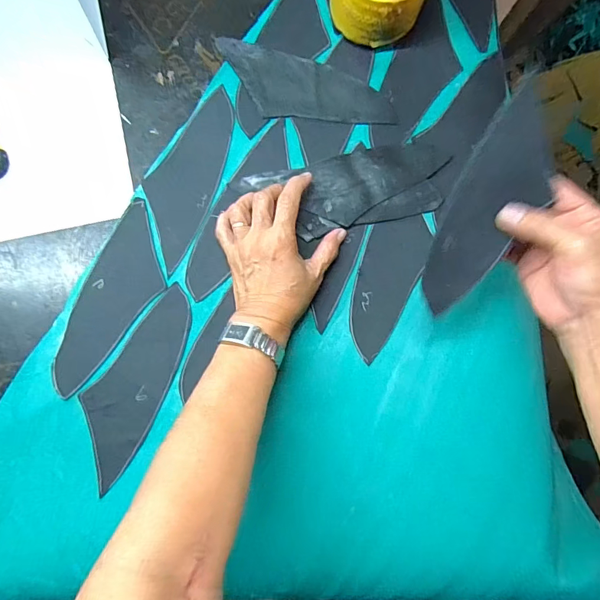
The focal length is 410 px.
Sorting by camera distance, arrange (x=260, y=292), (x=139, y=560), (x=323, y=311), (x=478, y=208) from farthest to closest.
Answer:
(x=323, y=311), (x=260, y=292), (x=478, y=208), (x=139, y=560)

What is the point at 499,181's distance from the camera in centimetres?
32.0

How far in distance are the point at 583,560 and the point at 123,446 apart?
1.555ft

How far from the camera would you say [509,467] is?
15.80 inches

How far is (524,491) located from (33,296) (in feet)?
1.711

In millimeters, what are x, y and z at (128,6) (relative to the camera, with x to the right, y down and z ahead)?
(-186, -318, 448)

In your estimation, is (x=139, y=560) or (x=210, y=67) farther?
(x=210, y=67)

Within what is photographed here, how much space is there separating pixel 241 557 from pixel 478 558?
0.224 metres

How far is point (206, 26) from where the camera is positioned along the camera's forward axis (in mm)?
450

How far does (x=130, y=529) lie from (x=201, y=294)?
0.738 feet

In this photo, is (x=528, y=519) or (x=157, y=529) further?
(x=528, y=519)

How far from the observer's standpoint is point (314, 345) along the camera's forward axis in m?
0.418

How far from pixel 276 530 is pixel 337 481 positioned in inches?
2.96

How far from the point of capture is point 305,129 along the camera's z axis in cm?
43.9

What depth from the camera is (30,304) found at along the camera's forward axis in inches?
16.53

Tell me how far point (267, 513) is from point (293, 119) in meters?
0.401

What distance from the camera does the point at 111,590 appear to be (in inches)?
8.97

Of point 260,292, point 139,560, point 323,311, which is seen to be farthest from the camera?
point 323,311

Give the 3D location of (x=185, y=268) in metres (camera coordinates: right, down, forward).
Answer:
(-0.118, -0.032, 0.425)

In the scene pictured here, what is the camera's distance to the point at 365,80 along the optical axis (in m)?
0.447

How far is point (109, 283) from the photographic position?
0.424 metres

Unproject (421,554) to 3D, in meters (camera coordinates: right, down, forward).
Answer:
(0.114, 0.240, 0.389)
